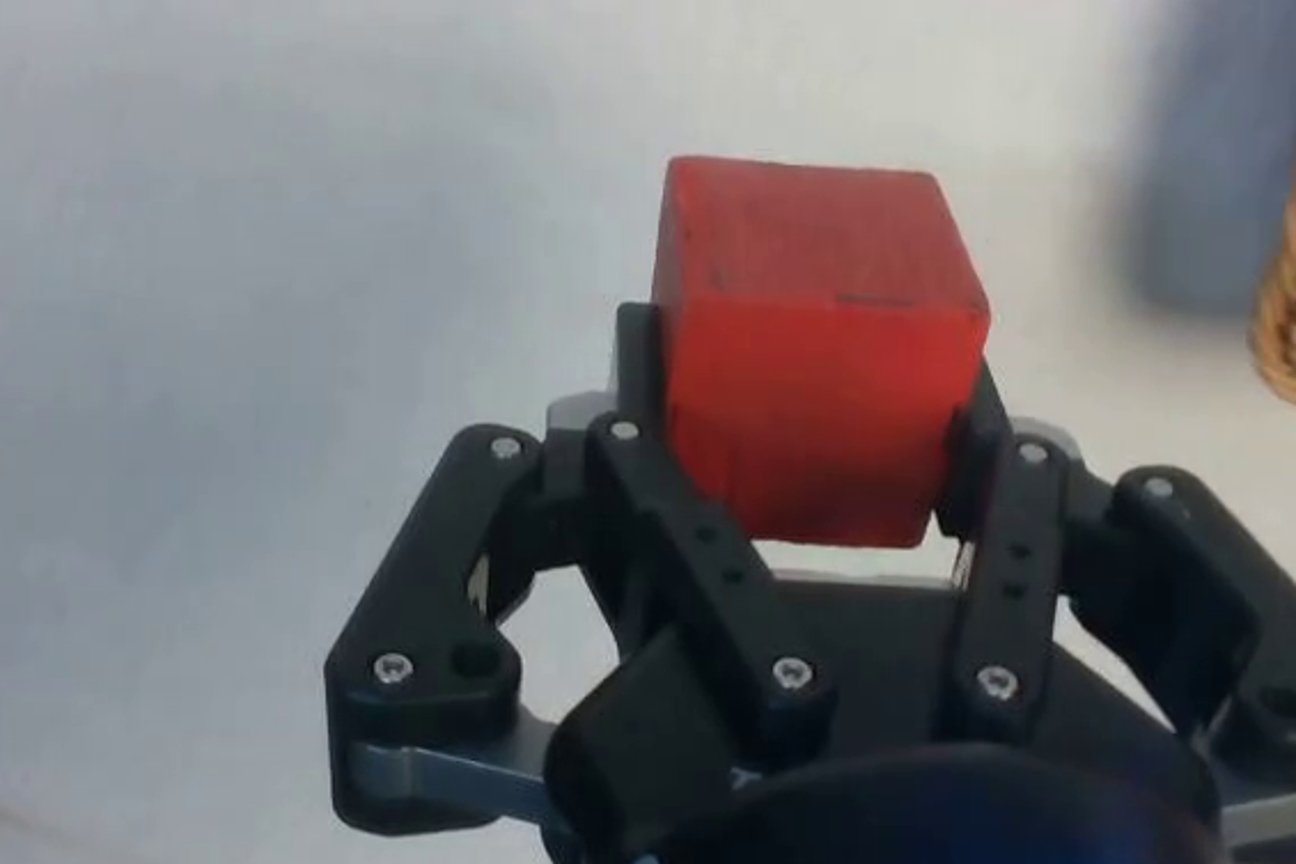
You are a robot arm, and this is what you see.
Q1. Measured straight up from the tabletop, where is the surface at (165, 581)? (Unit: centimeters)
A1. 0.0 centimeters.

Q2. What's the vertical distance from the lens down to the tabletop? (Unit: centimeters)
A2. 37.9 centimeters.

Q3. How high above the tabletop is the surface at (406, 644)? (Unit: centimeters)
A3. 26.3 centimeters.

